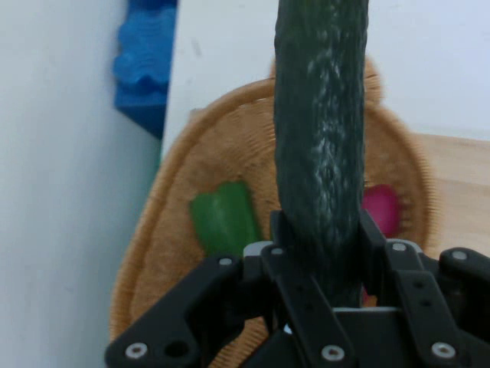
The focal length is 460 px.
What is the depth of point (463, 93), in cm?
46.9
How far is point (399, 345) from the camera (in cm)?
10.6
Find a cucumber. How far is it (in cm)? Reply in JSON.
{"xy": [320, 34], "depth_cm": 15.7}
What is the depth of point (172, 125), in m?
0.582
